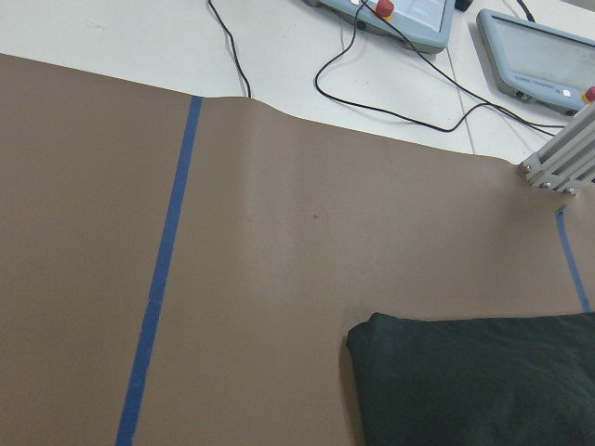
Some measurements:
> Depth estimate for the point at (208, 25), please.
639 mm
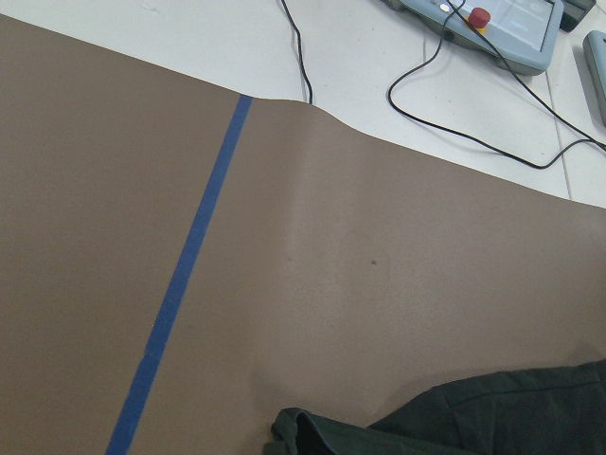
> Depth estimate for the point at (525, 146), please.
584 mm
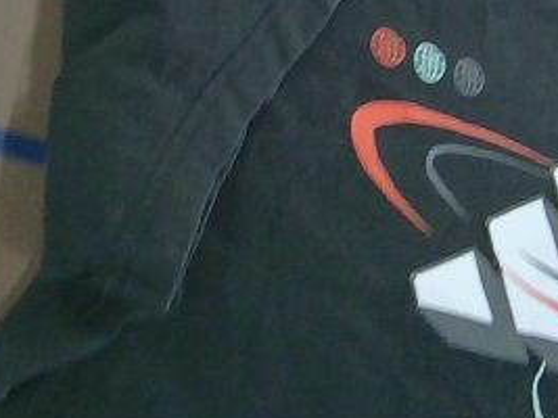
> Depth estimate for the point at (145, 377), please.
352 mm
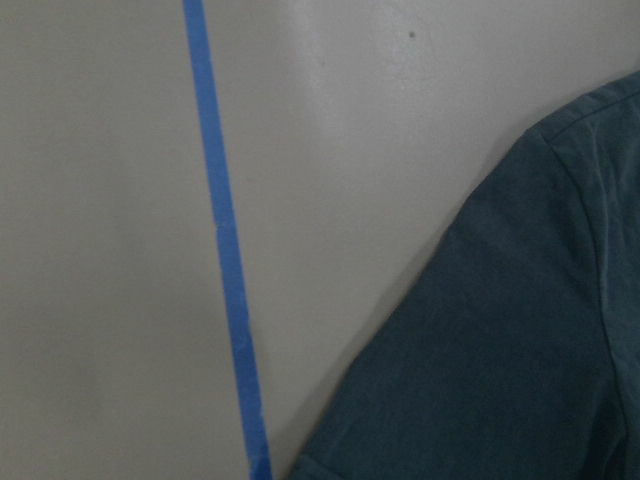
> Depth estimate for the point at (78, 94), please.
215 mm
